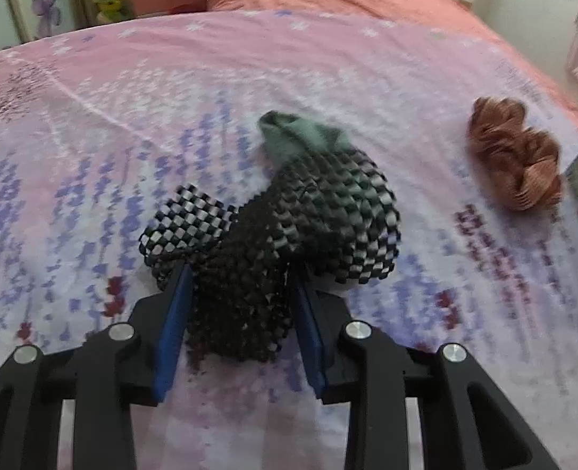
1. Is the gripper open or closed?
Open
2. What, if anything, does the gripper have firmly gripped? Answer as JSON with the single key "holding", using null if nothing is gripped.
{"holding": null}
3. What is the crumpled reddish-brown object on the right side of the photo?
It looks like a bunched-up piece of cloth.
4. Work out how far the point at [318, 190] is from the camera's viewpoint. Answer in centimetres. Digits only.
11.0
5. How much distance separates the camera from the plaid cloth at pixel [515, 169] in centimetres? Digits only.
16.0
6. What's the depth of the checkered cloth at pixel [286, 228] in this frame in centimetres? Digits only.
10.5
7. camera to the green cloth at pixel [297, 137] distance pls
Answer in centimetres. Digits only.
16.2
